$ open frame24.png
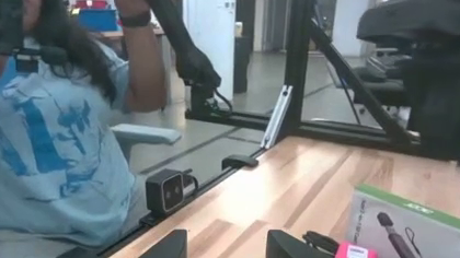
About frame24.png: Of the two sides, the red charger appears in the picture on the right.
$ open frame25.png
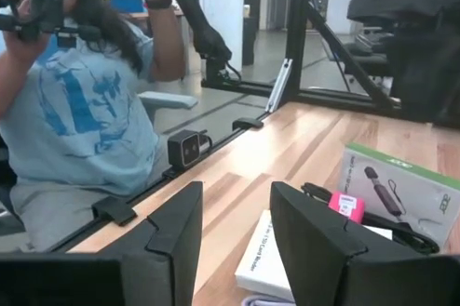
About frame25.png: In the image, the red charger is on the right.
